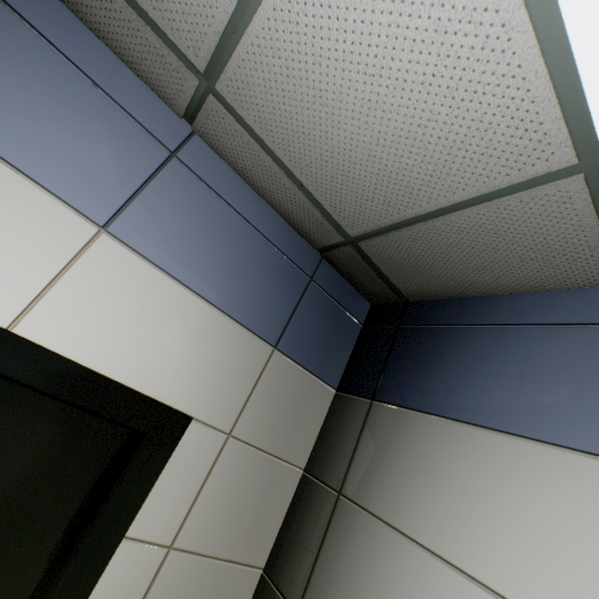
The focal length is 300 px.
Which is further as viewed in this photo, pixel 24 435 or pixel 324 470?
pixel 324 470

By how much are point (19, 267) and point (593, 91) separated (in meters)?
1.86

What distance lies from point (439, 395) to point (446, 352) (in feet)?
0.77

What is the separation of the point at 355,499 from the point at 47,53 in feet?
7.65

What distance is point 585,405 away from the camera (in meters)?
1.06

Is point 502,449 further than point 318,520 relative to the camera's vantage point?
No

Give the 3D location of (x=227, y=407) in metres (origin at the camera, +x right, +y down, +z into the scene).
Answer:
(-0.36, 0.55, 1.52)

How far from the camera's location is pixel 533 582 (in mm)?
907

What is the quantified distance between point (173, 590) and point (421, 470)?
3.97 ft

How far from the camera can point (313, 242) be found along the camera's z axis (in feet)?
6.17

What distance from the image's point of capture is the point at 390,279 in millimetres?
1843

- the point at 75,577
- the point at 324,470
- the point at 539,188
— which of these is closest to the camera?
the point at 539,188

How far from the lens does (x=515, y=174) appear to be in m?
1.02

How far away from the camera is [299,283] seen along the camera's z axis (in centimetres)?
184

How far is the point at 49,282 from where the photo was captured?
45.0 inches

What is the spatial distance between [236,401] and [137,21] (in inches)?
66.1

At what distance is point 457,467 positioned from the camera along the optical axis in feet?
4.01

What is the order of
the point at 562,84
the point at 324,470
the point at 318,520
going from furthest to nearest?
the point at 324,470, the point at 318,520, the point at 562,84

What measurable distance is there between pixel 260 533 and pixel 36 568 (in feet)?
3.05

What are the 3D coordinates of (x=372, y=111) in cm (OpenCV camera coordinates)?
(25, -66, 105)

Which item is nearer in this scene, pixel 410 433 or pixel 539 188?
pixel 539 188

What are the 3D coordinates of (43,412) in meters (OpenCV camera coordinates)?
(-1.02, 0.45, 1.19)

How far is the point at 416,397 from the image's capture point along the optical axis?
1.53 meters
